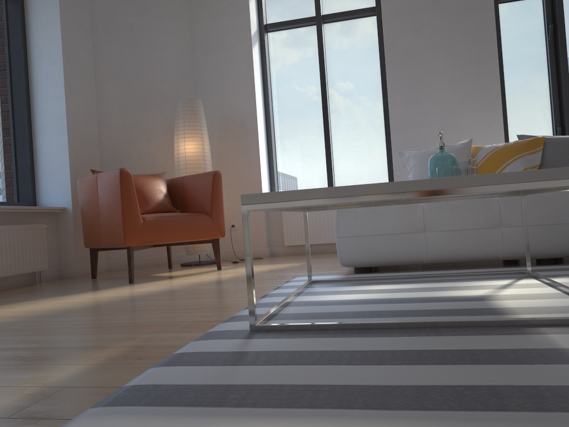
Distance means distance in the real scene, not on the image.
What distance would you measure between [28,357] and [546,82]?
502cm

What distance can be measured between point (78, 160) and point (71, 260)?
0.86 m

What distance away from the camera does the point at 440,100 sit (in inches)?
181

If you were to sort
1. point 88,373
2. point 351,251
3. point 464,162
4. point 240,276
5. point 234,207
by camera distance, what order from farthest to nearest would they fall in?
point 234,207
point 240,276
point 351,251
point 464,162
point 88,373

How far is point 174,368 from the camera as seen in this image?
1.19 m

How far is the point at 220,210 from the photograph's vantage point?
153 inches

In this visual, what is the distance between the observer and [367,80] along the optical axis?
520 centimetres

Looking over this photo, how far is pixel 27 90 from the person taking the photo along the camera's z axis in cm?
420

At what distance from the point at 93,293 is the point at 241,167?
93.9 inches

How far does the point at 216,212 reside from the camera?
3872mm

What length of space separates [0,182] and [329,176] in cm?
301

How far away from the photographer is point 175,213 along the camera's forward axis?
3682 mm

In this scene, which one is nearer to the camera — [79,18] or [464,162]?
[464,162]

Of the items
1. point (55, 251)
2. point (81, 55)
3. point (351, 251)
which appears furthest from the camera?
point (81, 55)

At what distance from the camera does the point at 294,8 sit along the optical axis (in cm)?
537

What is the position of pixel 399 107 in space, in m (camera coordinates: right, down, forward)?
(1.09, -1.00, 4.67)

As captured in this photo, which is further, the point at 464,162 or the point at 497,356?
the point at 464,162

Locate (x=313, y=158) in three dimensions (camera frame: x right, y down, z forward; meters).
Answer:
(0.31, -0.60, 5.32)

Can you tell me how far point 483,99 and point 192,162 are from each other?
2.73 metres

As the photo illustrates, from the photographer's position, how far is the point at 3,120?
13.4 ft

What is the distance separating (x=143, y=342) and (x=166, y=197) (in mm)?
2486

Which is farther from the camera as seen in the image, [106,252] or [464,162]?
[106,252]

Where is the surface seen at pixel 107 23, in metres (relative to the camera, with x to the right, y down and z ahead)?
(-1.68, -1.81, 4.68)
